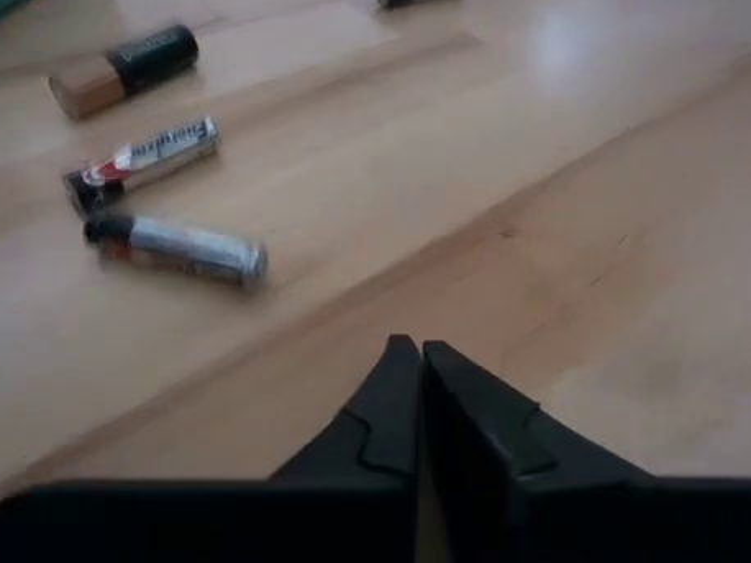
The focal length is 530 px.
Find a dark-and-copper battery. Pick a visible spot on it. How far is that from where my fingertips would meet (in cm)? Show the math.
Where the fingertips would meet: at (419, 365), depth ≈ 11.0 cm
Dark-and-copper battery: at (135, 64), depth ≈ 16.2 cm
Ahead = object depth − fingertip depth = 16.2 − 11.0 = 5.2 cm
Right of the fingertips ≈ -8.2 cm
Down from the fingertips ≈ -8.3 cm
Straight-line distance = √(ahead² + right² + down²) = √(5.2² + (-8.2)² + (-8.3)²) = 12.8 cm
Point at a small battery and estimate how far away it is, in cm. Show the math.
Pixel: (150, 160)
Edge pixels: (69, 199), (216, 125)
Size in the image = √((216 − 69)² + (199 − 125)²) = 165 px
True size ≈ 4.3 cm
Depth = focal length × true size / size in the image = 530 × 4.3 / 165 = 13.8 cm
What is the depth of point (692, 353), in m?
0.114
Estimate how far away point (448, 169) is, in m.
0.148
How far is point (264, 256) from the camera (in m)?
0.121
